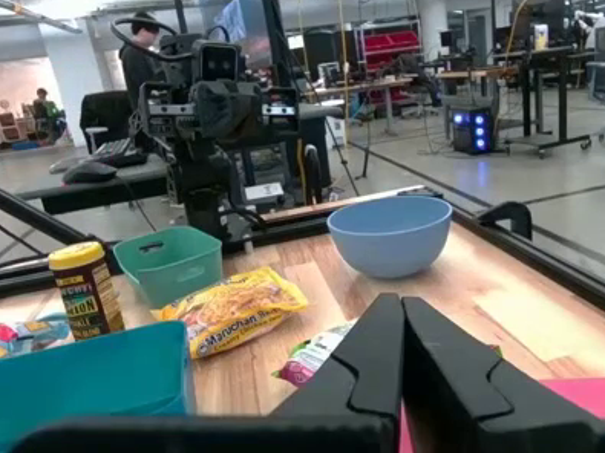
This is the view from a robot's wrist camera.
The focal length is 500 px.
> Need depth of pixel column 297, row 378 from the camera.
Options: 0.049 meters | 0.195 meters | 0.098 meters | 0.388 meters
0.388 meters
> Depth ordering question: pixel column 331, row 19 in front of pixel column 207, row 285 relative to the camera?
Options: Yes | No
No
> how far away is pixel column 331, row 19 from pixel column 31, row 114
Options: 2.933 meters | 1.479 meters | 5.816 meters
2.933 meters
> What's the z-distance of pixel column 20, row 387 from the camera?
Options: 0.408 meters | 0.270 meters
0.408 meters
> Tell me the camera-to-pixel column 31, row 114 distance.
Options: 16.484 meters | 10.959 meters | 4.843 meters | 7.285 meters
4.843 meters
